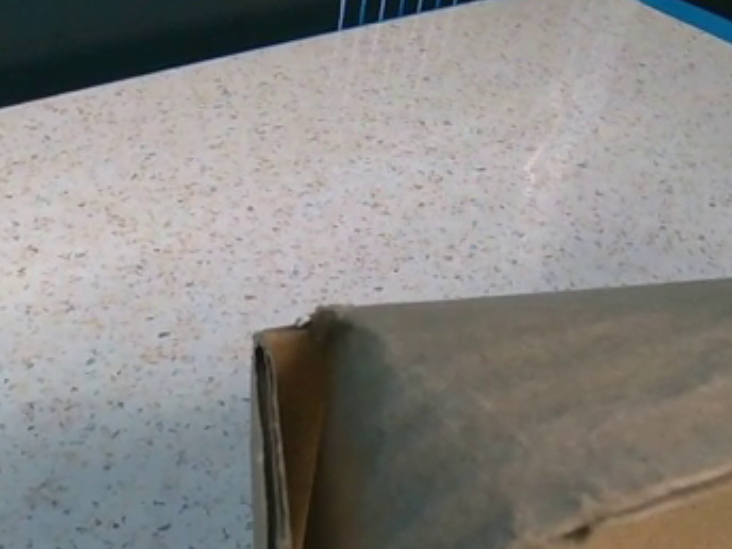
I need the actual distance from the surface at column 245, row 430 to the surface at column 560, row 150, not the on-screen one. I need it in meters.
0.26
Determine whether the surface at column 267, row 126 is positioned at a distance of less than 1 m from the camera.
yes
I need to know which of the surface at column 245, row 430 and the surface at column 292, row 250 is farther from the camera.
surface at column 292, row 250
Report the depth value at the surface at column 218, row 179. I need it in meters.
0.39
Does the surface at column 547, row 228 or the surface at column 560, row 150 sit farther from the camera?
surface at column 560, row 150
